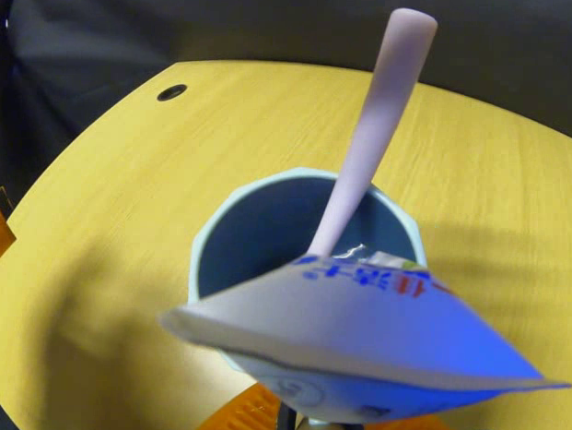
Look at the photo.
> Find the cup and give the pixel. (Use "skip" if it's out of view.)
<272, 226>
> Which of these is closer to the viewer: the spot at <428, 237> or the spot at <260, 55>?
The spot at <428, 237>
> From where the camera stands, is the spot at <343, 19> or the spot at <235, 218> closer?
The spot at <235, 218>
